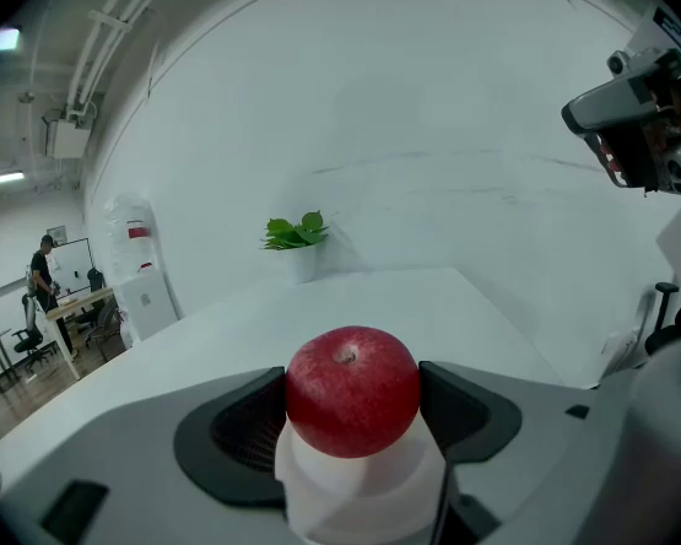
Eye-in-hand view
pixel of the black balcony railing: Not found.
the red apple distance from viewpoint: 81 millimeters.
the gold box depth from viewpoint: Not visible.
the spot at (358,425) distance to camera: 75 millimeters.
